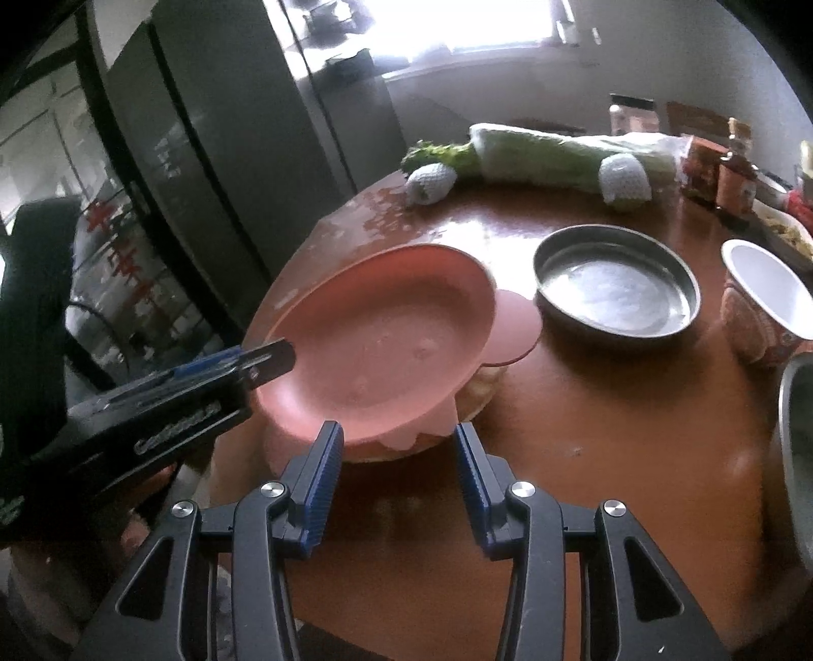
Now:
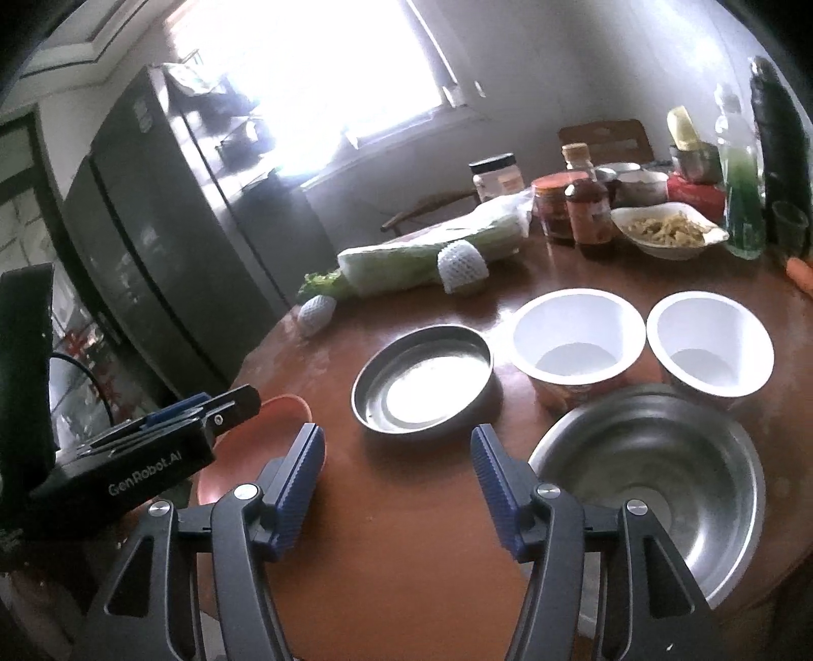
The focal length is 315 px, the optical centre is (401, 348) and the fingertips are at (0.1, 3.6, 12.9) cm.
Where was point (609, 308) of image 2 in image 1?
[784, 279]
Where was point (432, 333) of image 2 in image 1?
[609, 234]
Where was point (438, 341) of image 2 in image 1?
[615, 245]
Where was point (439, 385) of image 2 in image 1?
[619, 294]
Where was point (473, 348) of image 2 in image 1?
[656, 266]
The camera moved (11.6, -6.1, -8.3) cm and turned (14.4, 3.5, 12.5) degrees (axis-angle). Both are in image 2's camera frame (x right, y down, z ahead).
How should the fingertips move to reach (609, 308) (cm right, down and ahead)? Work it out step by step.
Match in image 1: (784, 279)
Lens distortion: too large to triangulate
Depth by eye: about 21.3 cm
Right of the camera: about 16.8 cm
Down from the camera: about -3.2 cm
From the fingertips = (right, down, depth) - fingertips = (16.8, -3.2, 21.3) - (0.1, 3.6, 12.9) = (16.7, -6.8, 8.4) cm
Would closing now pinch that exact spot? no
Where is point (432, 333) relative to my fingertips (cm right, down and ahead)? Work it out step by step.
Match in image 1: (609, 234)
Lens distortion: too large to triangulate
Depth by eye: about 33.7 cm
Right of the camera = (x - centre x) * depth / focal length = (432 - 401) * 33.7 / 315 = 3.3 cm
Down from the camera = (y - centre y) * depth / focal length = (333 - 348) * 33.7 / 315 = -1.6 cm
From the fingertips = (right, down, depth) - fingertips = (3.3, -1.6, 33.7) - (0.1, 3.6, 12.9) = (3.2, -5.2, 20.8) cm
Would closing now pinch that exact spot? no
